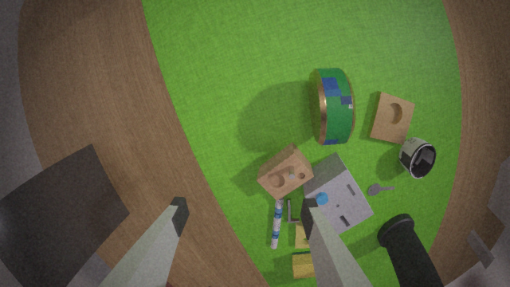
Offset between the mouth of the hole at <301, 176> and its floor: 0.005 m
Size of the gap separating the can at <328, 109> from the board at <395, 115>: 0.055 m
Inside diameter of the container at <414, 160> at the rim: 0.054 m
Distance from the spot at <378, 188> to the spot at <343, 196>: 0.104 m
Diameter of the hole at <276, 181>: 0.021 m
